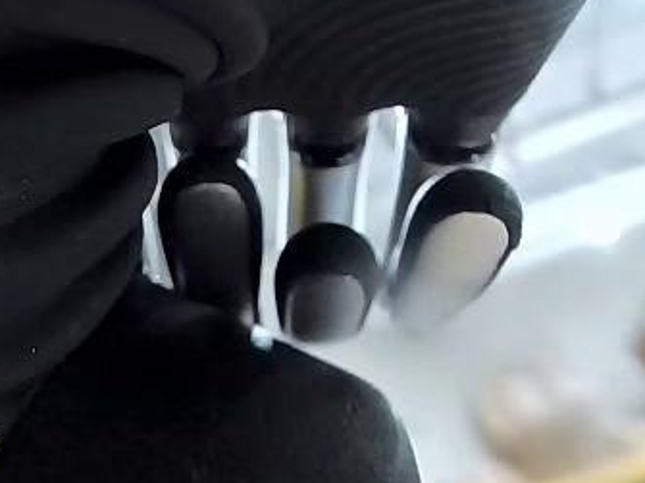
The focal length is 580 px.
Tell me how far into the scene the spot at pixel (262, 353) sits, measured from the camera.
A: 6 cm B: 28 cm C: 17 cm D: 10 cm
D
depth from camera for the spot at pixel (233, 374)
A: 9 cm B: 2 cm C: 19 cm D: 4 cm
A
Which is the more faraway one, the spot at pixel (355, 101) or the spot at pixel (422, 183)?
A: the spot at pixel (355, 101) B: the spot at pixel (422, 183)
B
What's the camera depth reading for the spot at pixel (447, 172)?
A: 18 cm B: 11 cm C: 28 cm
B
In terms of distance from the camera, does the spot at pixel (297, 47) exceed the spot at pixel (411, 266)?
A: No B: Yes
A
